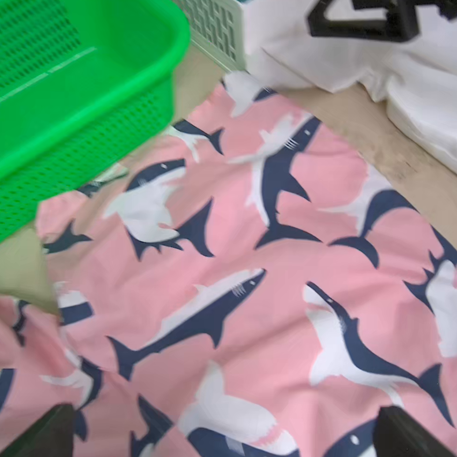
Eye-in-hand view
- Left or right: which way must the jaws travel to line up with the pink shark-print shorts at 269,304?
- right
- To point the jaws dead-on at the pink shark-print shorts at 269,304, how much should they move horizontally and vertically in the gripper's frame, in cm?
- right 3.2 cm, down 8.0 cm
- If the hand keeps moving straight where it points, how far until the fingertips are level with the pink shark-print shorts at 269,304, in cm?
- approximately 16.0 cm
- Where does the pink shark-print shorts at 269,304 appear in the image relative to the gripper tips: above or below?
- above
